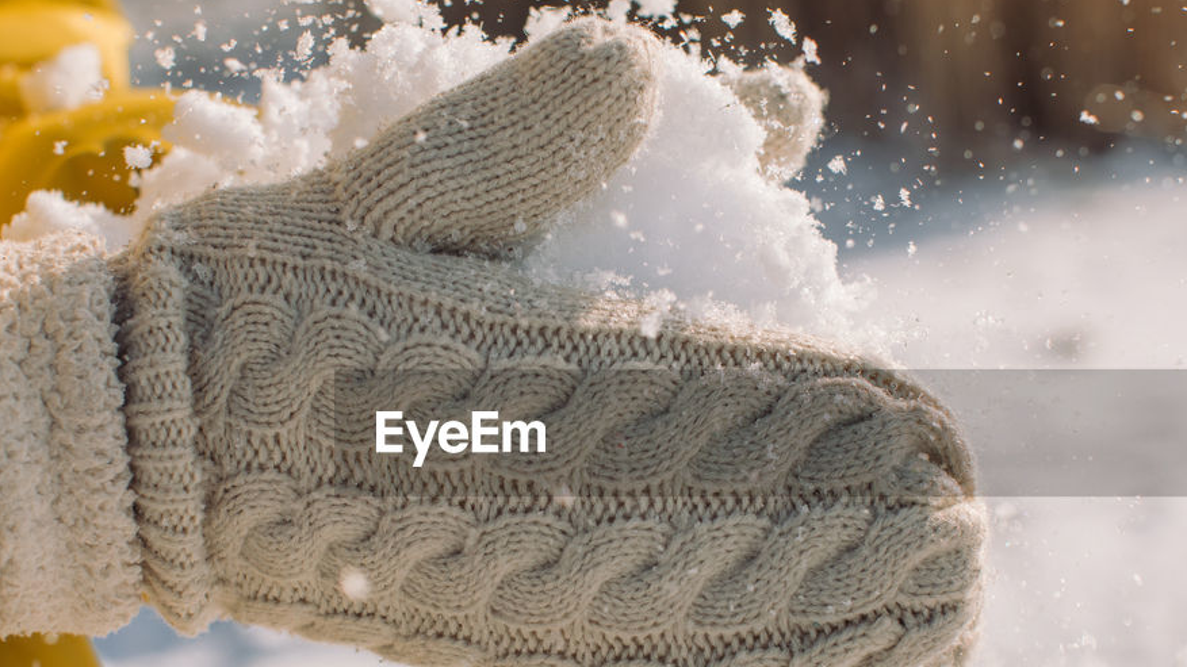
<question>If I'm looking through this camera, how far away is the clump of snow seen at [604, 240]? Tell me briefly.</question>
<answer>About 0.379 m from the camera.</answer>
